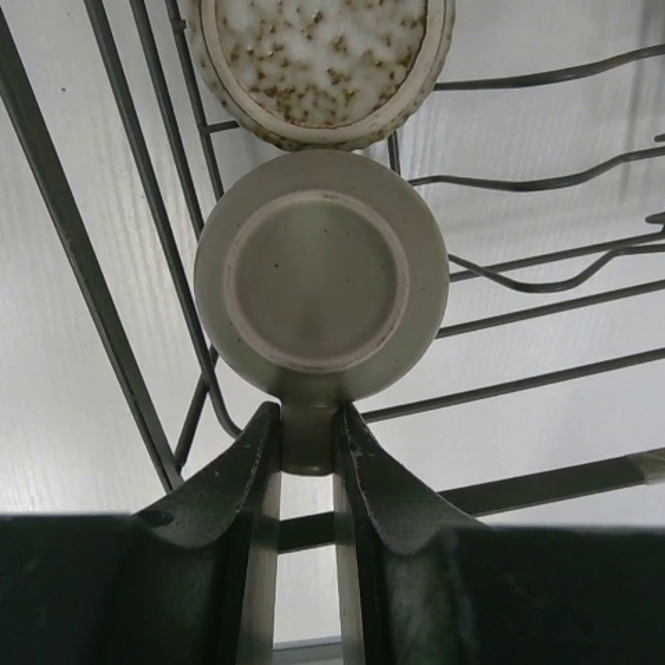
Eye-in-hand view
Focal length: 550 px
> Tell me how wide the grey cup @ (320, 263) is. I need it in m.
0.055 m
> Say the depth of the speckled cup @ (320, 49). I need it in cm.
11.5 cm
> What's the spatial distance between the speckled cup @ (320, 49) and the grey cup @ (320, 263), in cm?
4.6 cm
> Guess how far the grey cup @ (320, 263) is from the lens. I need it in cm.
11.7 cm
